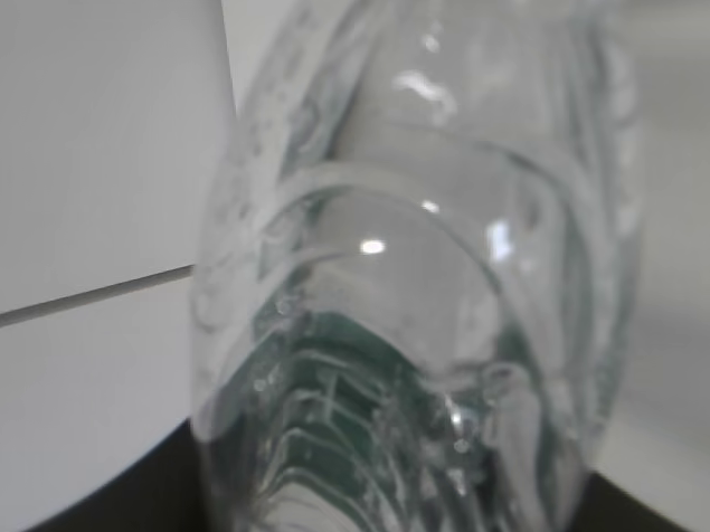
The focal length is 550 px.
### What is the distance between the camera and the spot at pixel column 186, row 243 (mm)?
378 millimetres.

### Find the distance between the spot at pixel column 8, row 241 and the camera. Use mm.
311 millimetres.

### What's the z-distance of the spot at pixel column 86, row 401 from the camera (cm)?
35.8 centimetres.

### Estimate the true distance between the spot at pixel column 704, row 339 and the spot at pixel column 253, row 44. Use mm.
299 millimetres.

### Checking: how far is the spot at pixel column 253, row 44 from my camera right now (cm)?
35.2 centimetres.

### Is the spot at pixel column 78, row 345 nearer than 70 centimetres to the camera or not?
Yes.

